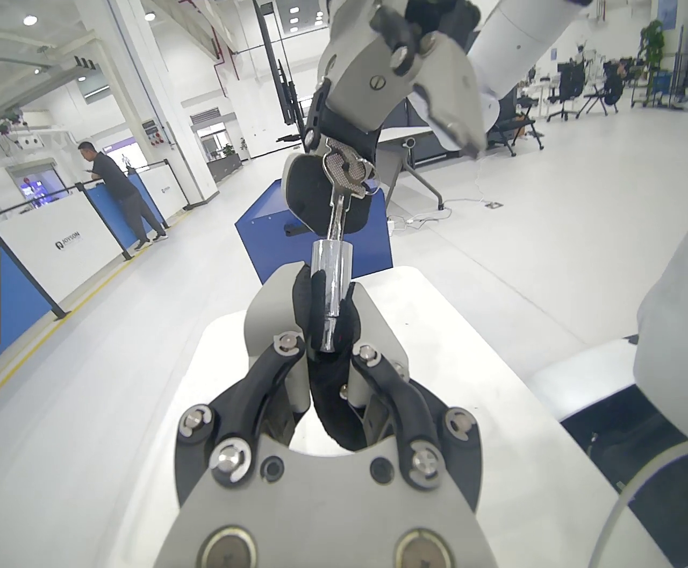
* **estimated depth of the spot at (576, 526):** 0.2m.
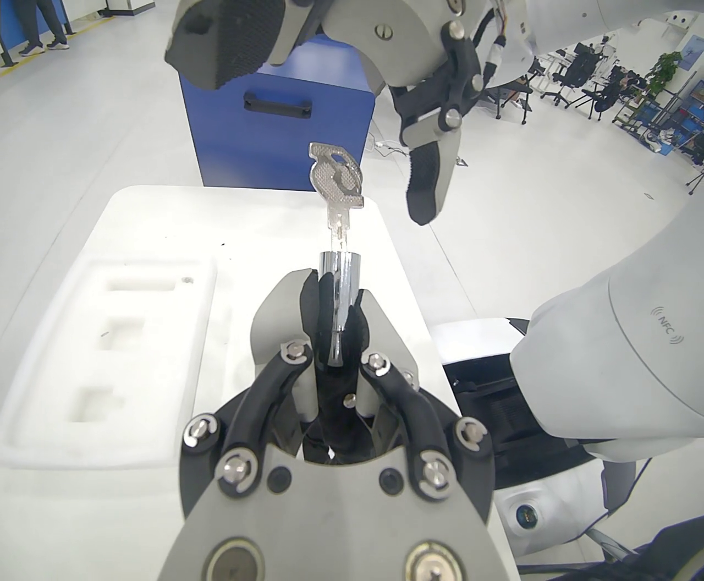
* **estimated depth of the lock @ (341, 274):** 0.1m.
